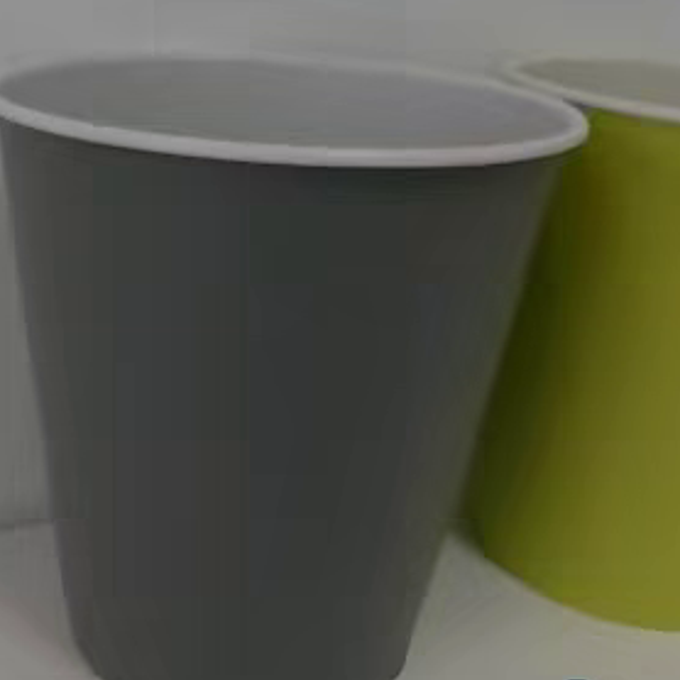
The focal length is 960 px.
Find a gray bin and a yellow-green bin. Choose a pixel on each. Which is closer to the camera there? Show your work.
Gray bin: at (265, 368), depth: about 29.1 cm
Yellow-green bin: at (644, 409), depth: about 39.6 cm
Comparison: 29.1 < 39.6
Answer: gray bin
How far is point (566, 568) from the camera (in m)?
0.453
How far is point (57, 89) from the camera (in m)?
0.361
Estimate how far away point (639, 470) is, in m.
0.409
